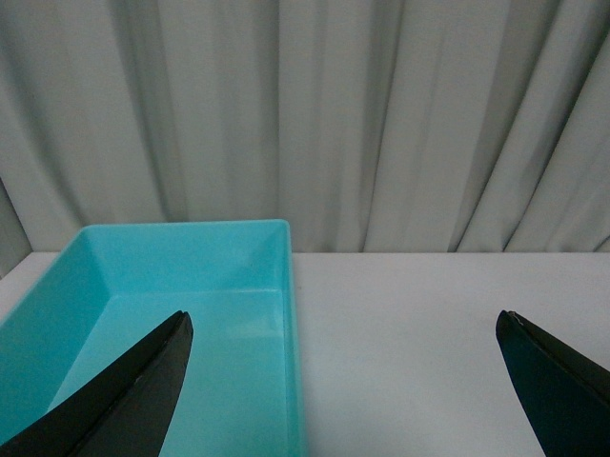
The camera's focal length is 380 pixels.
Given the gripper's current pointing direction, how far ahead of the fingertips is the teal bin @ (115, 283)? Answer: 30.3 cm
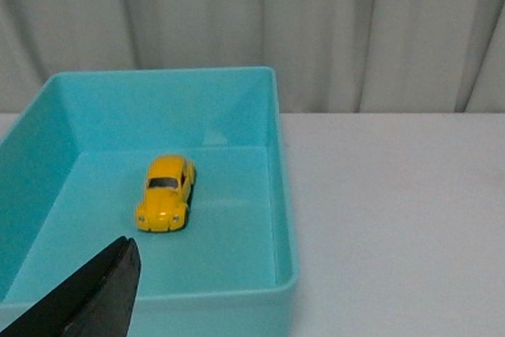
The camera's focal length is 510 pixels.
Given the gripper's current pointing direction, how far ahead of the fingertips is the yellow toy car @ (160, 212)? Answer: 28.4 cm
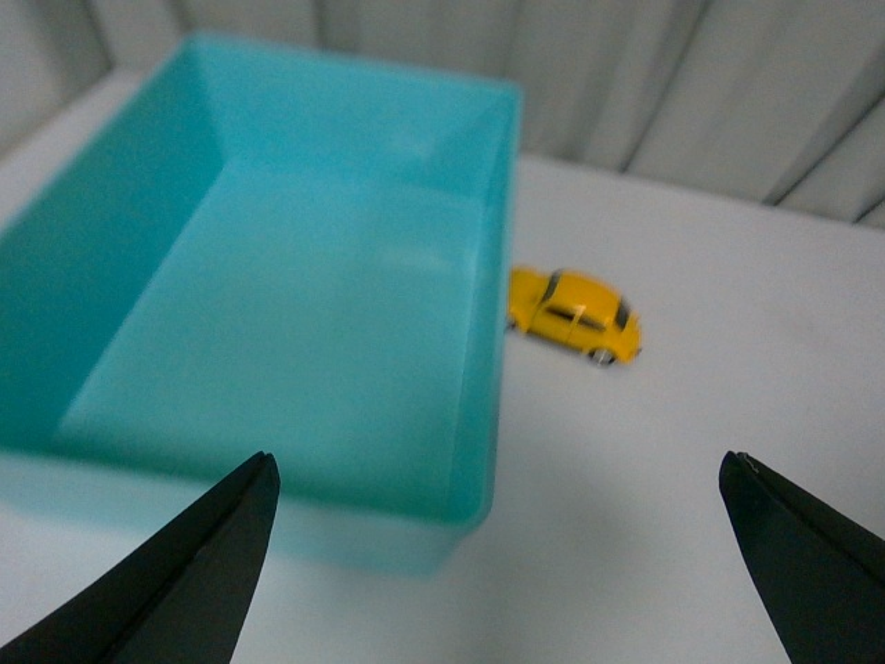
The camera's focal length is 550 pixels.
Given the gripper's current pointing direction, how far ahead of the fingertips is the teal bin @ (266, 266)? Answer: 29.0 cm
